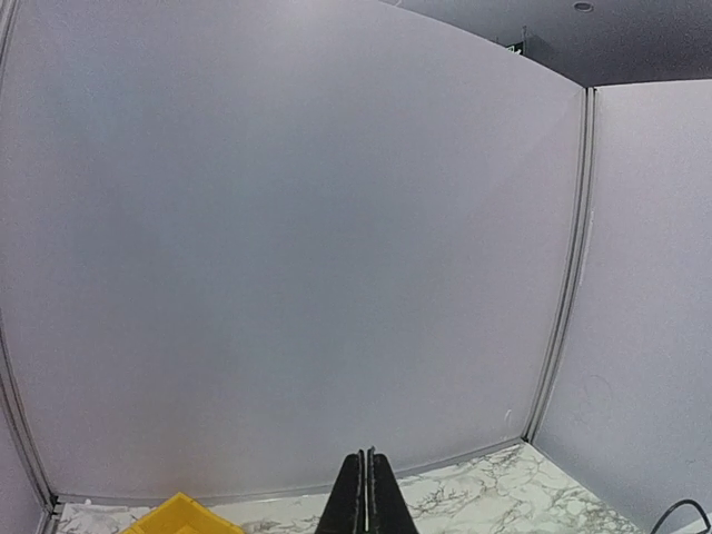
Say which is more distant from the camera: the spot at pixel 166,483 or the spot at pixel 158,63. Answer: spot at pixel 166,483
Say which is more distant from the camera: the spot at pixel 344,273 or the spot at pixel 447,367. Answer: spot at pixel 447,367
Are the camera and the spot at pixel 414,203 separated by more than 34 inches? Answer: no
Let me know the depth of the spot at pixel 406,161. Use inches. Number only. Answer: 24.5
Check whether the distance from the camera to the spot at pixel 361,413 exceeds 13 inches. Answer: yes
